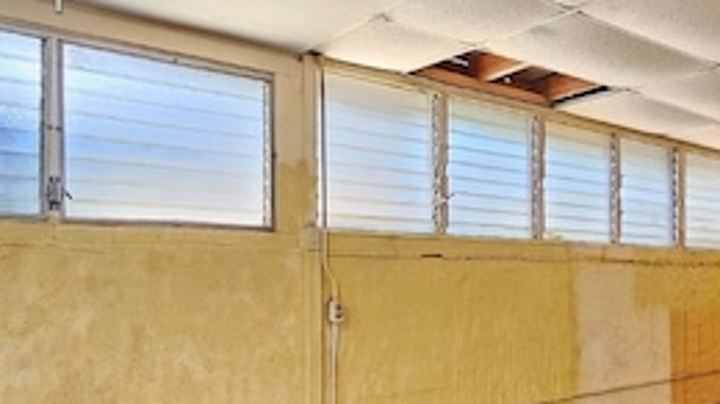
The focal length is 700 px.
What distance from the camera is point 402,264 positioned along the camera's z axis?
170 inches

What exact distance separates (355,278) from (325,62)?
1.24 meters

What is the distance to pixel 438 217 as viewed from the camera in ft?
15.0

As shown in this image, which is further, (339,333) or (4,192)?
(339,333)

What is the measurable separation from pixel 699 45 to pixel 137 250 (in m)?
3.01

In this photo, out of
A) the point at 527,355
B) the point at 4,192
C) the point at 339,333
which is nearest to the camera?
the point at 4,192

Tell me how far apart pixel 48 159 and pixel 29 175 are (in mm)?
107

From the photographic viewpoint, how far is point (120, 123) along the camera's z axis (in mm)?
3694

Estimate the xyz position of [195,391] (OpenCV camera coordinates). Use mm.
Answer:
(-780, 961, 3601)

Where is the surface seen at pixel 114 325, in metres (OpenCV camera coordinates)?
(-1.09, 0.60, 3.47)

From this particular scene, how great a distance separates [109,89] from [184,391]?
1.48m

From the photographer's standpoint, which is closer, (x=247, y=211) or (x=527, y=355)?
(x=247, y=211)

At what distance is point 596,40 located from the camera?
3558mm

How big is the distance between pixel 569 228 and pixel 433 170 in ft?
4.33

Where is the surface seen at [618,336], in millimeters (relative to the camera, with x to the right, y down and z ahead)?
(2106, 1083, 5272)

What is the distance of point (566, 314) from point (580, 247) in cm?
53

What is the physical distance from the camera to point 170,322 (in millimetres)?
3597

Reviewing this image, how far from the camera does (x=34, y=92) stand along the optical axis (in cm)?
350

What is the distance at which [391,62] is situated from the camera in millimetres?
4177

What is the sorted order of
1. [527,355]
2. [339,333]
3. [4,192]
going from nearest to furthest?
[4,192] → [339,333] → [527,355]

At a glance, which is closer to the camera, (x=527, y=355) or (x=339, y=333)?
(x=339, y=333)

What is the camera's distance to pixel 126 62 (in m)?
3.74

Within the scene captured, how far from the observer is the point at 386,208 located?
14.4 feet
